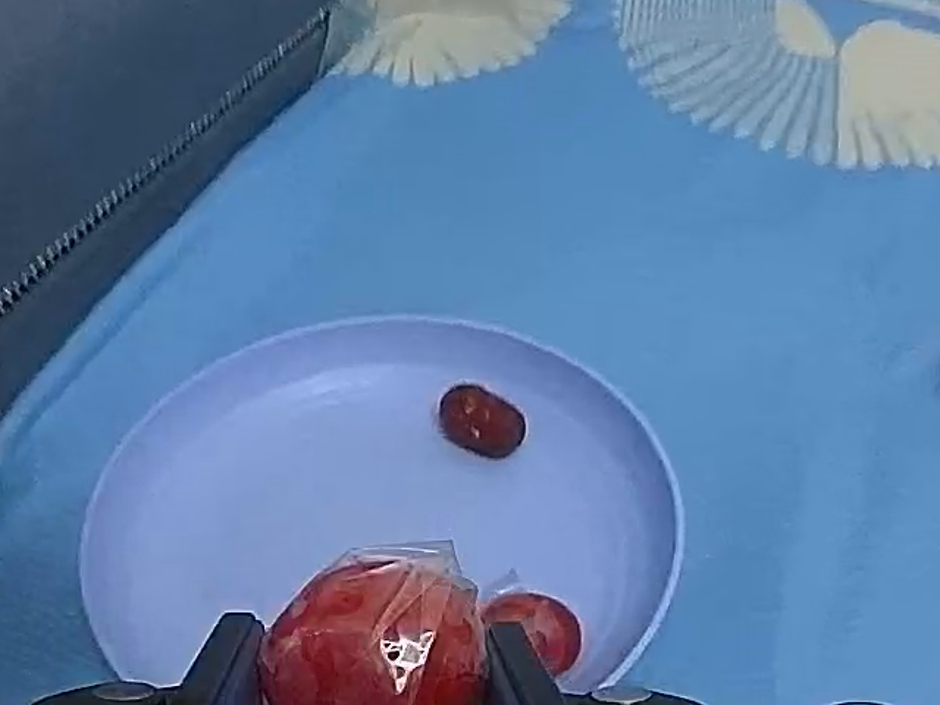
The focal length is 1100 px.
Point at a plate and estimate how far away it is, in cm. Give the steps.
Location: (297, 453)
Edge pixels: (91, 498), (681, 507)
Apparent size = sqrt((681 - 91)^2 + (507 - 498)^2) = 590 px
Actual size ≈ 20.4 cm
Distance from the camera = focal length * actual size / apparent size = 1100 * 20.4 / 590 = 38.0 cm
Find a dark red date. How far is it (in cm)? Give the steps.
Location: (476, 419)
Edge pixels: (440, 399), (519, 444)
Apparent size = sqrt((519 - 440)^2 + (444 - 399)^2) = 91 px
Actual size ≈ 3.4 cm
Distance from the camera = focal length * actual size / apparent size = 1100 * 3.4 / 91 = 41.1 cm
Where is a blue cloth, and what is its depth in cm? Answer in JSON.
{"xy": [779, 307], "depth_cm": 45.9}
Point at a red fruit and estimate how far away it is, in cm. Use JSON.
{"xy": [370, 664], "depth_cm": 12.9}
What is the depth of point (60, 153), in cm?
46.5
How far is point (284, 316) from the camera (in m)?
0.485
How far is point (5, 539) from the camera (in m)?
0.392
